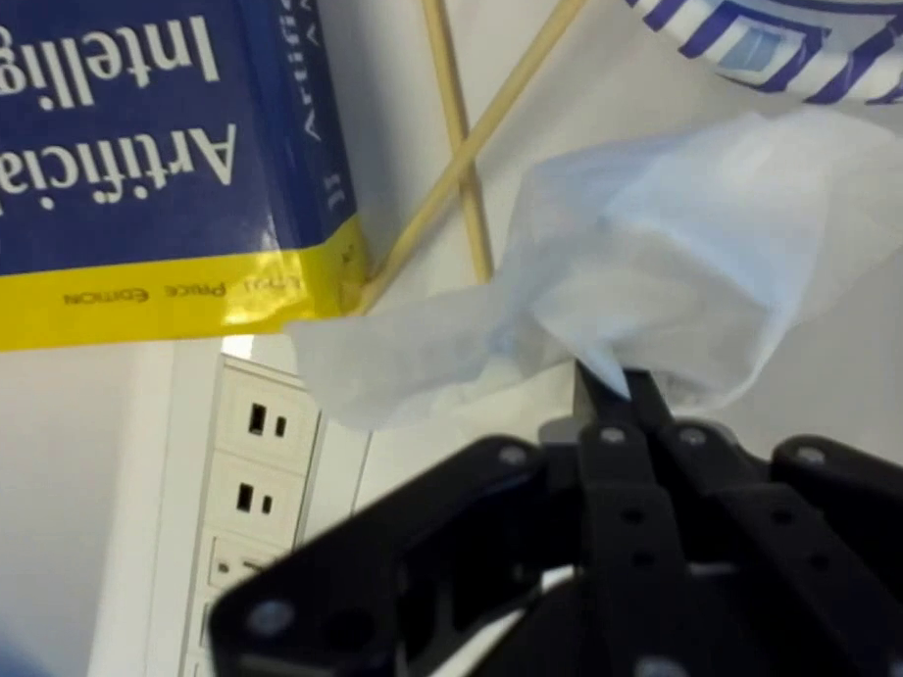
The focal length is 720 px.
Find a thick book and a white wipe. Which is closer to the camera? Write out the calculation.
Thick book: at (99, 185), depth ≈ 19.6 cm
White wipe: at (695, 237), depth ≈ 15.0 cm
Depths: 15.0 < 19.6
Closer: white wipe
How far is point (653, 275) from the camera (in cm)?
15.4
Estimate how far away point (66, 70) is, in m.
0.186
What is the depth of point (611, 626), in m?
0.075
